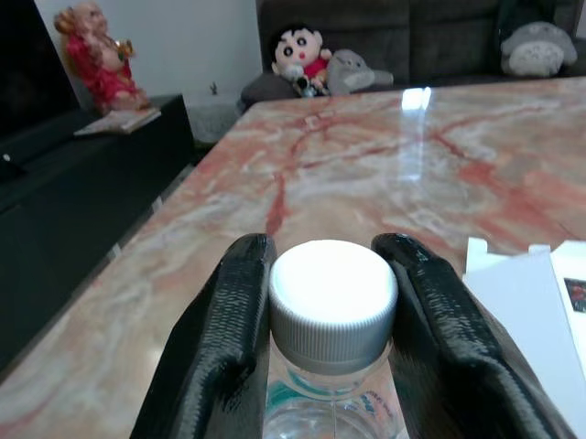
How far into the scene is the point at <396, 251>, counting from the camera? Give it in cm. Number only.
Answer:
8.6
How far into the scene is the point at <432, 126>, counting from the camera? Give it in cm. Number only.
Answer:
56.4
How far into the scene is the point at <175, 207>, counting from the camera? Give it in cm. Number only.
Answer:
43.5
